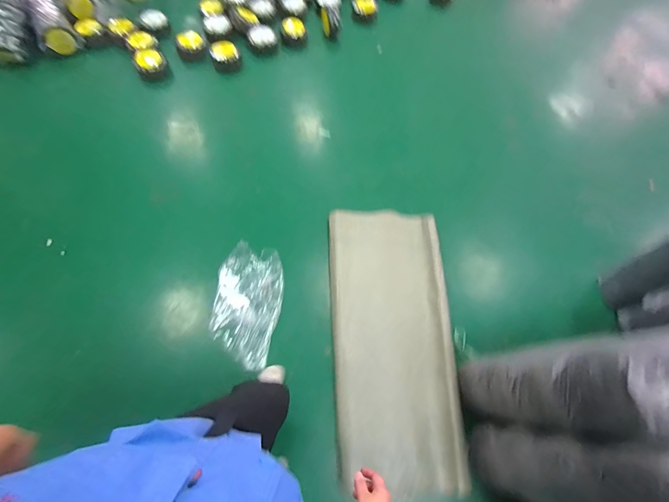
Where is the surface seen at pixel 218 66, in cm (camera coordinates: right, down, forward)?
(-80.5, -127.5, 228.3)

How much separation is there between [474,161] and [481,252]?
62.3 cm

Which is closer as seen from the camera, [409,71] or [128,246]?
[128,246]

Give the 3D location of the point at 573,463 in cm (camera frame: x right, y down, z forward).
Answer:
(60.5, 53.8, 83.7)

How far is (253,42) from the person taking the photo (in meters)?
2.285

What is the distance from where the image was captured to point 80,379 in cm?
146.4

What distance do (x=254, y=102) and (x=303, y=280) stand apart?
133.5cm

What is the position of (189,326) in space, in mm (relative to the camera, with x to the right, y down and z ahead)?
(-685, 358, 1562)

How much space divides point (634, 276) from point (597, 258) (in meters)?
0.270

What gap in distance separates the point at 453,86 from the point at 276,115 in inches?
50.17

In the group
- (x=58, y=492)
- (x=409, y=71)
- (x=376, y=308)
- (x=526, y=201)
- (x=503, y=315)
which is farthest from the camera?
(x=409, y=71)

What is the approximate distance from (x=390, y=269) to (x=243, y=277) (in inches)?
28.14

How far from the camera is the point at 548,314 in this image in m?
1.618

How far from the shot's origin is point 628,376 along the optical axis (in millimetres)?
667

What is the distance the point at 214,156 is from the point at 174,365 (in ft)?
4.113

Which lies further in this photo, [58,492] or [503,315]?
[503,315]

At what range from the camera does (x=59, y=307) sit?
1658mm

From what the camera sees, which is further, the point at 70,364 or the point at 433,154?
the point at 433,154

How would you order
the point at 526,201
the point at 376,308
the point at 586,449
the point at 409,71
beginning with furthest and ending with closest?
the point at 409,71, the point at 526,201, the point at 376,308, the point at 586,449

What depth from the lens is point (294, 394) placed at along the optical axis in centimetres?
137.6

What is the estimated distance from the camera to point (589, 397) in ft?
2.566

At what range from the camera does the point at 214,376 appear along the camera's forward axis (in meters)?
1.424

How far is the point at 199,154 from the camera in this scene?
2.084 meters
